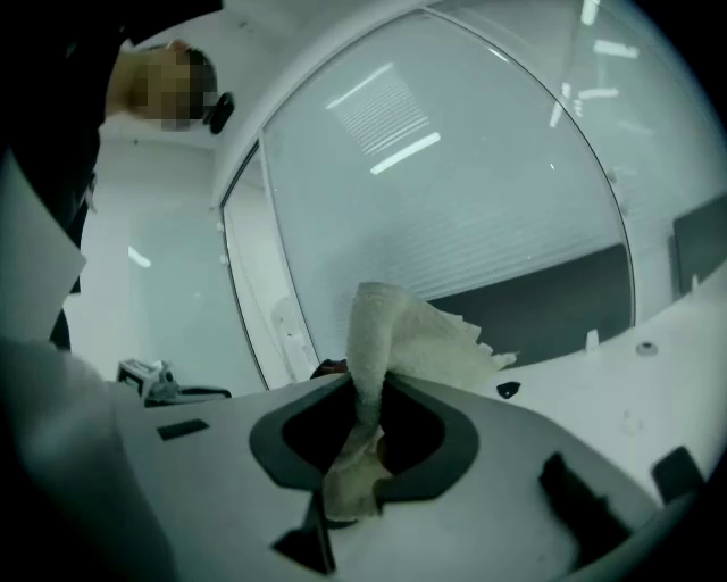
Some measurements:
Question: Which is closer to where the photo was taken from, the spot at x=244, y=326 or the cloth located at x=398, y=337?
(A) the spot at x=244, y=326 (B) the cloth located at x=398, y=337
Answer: (B)

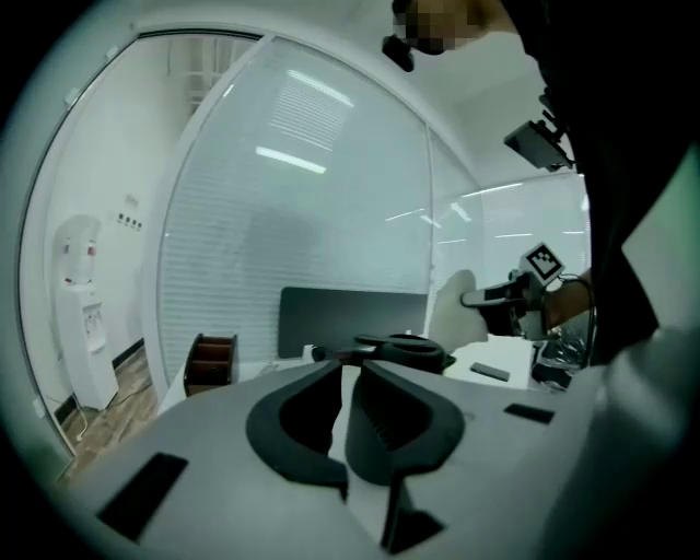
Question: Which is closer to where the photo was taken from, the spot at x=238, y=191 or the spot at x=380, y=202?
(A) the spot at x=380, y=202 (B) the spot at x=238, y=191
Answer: (B)

